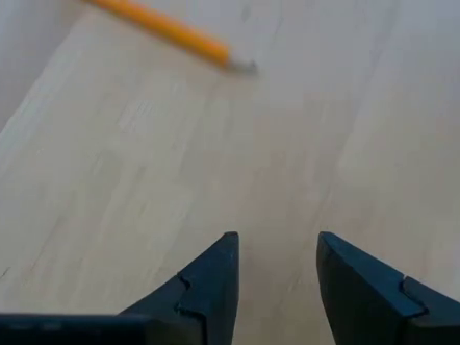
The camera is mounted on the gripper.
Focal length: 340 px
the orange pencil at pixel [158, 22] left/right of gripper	left
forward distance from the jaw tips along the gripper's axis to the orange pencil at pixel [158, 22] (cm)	8
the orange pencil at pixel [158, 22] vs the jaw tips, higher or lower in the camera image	higher
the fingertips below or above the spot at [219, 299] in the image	above
